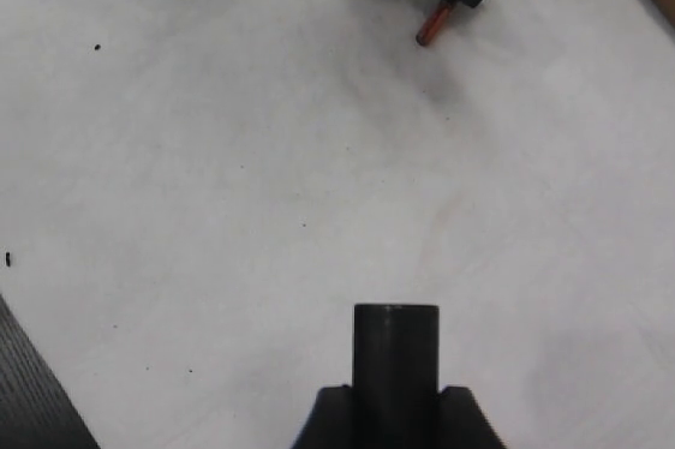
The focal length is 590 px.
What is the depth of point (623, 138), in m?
0.39
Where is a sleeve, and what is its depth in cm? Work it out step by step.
Pixel: (394, 390)
Edge pixels: (352, 394), (438, 394)
Size in the image = 438 - 352 = 86 px
True size ≈ 1.7 cm
Distance from the camera = focal length * true size / size in the image = 590 * 1.7 / 86 = 11.7 cm
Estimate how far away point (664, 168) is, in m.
0.39
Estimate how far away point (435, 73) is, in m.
0.38
